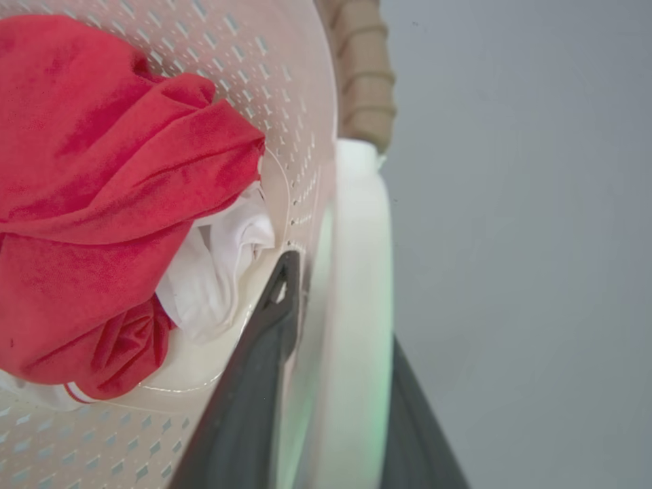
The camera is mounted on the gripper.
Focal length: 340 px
[request] Checking: how far is pixel (200, 259) from my camera right now in m? Just the number.
[reply] 0.188
[request] I'm trying to tell which is farther from the camera, pixel (621, 35) or pixel (164, 213).
[reply] pixel (621, 35)
[request] What's the distance from my viewpoint to pixel (175, 341) in m? Just the number.
[reply] 0.206
[request] How far from the camera would you say pixel (248, 164) is in m? Just the number.
[reply] 0.179
[request] Measure how far pixel (200, 259) and pixel (489, 167) are from each other. Answer in m. Just the number.
[reply] 0.266
[request] So how far is pixel (509, 47) from pixel (164, 213) in m? Just the number.
[reply] 0.386
[request] How far off is pixel (509, 47) from whoever took this picture in m? Just the number.
[reply] 0.354
[request] So is pixel (489, 167) further from the camera than 0.2 m, would you say?
[reply] Yes.
